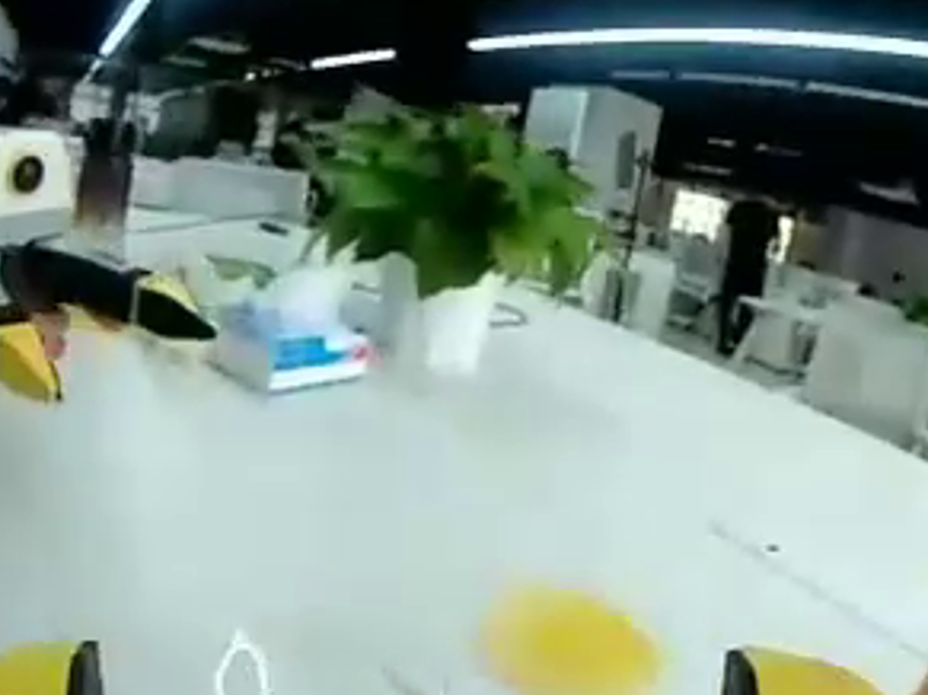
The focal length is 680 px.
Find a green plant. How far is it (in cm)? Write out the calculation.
Position in the image: (441, 189)
Edge pixels: (457, 109), (457, 285)
Size in the image = 285 - 109 = 176 px
Physical size: about 19.6 cm
Distance = focal length * physical size / size in the image = 680 * 19.6 / 176 = 75.7 cm
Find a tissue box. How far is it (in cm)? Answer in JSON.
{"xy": [279, 358], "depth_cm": 60.9}
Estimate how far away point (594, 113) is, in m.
5.14
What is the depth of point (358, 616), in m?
0.34
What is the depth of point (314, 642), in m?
0.31
